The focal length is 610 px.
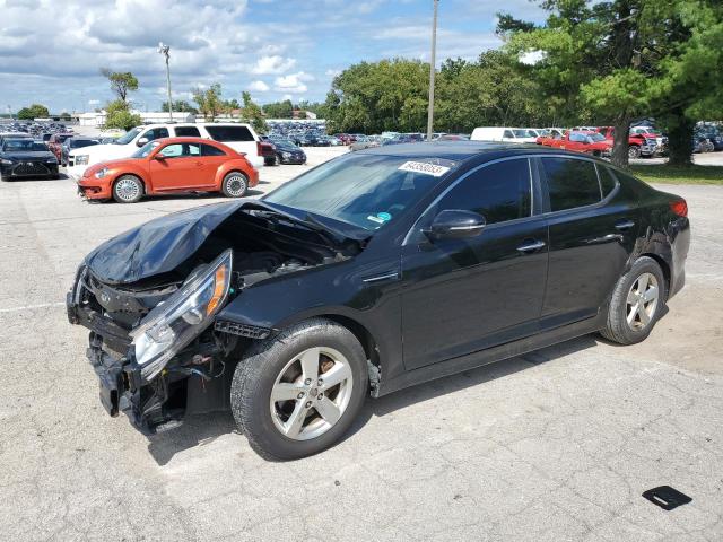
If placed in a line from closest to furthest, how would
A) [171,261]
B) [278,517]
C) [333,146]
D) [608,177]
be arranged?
1. [278,517]
2. [171,261]
3. [608,177]
4. [333,146]

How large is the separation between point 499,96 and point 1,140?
51.6m

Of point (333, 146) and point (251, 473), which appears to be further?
point (333, 146)

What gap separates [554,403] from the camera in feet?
13.1

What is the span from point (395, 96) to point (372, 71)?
217 inches

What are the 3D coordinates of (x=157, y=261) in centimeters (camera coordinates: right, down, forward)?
(-115, -5, 345)

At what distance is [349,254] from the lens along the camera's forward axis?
3.43 metres

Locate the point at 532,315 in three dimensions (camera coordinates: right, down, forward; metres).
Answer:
(1.18, 0.31, 4.21)

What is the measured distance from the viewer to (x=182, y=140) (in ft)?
49.6

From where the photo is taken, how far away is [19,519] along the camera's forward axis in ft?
9.12

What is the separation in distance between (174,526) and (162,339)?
862 millimetres

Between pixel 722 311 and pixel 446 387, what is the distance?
3.43 meters

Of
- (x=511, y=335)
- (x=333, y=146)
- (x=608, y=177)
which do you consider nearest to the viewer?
(x=511, y=335)

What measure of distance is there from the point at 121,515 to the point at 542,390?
2.74m

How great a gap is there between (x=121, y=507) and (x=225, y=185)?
13.4 m

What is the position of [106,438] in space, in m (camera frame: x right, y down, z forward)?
(-1.46, 0.96, 3.51)

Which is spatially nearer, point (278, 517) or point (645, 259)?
point (278, 517)

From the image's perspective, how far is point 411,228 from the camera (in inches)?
142

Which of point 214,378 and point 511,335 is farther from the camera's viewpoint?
point 511,335

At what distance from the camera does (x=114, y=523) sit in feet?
9.08

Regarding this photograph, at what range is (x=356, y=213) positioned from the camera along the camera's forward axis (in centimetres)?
390

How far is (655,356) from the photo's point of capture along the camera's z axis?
4.83 meters

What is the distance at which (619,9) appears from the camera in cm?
2350
